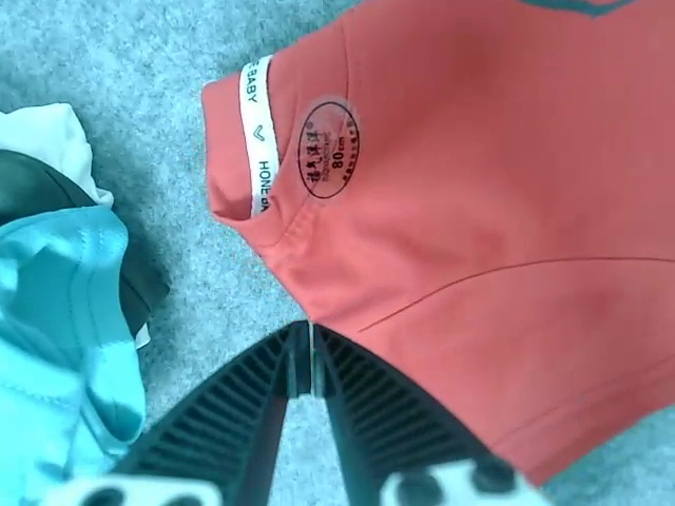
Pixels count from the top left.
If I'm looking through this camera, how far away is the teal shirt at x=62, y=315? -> 15.4 cm
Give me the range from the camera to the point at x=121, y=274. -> 17.9 cm
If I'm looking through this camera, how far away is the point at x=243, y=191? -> 17.4 cm
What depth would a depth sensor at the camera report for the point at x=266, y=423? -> 9.7 cm
